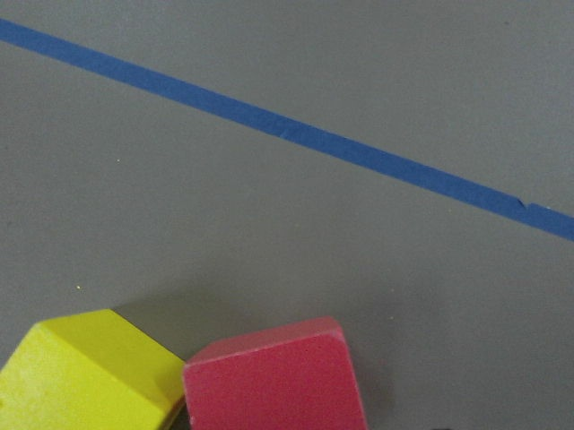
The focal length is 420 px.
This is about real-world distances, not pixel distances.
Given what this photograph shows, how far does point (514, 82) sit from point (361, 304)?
0.119 m

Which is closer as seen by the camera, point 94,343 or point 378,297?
point 94,343

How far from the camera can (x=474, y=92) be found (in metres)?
0.184

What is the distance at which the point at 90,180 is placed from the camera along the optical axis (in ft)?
0.602

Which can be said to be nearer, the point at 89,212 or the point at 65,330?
the point at 65,330

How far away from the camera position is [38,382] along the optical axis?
12.2 cm

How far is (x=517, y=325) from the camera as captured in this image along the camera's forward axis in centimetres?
17.0

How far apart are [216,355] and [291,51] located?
5.30 inches

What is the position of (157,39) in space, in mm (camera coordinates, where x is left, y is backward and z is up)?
(60, -192, 82)

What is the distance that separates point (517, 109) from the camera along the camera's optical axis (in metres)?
0.183

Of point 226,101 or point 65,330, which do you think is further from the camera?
point 226,101

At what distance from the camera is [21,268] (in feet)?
0.587

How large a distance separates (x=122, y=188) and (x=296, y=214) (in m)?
0.077

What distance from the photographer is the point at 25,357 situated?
123 millimetres

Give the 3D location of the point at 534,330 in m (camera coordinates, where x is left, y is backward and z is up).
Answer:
(-0.102, -0.170, -0.047)

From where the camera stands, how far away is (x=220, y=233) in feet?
0.587

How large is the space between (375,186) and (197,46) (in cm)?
10.3

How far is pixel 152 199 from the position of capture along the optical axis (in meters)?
0.182

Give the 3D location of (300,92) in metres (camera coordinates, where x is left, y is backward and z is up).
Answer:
(-0.006, -0.186, 0.056)

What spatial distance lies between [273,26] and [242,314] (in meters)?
0.130

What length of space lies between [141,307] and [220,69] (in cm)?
11.1
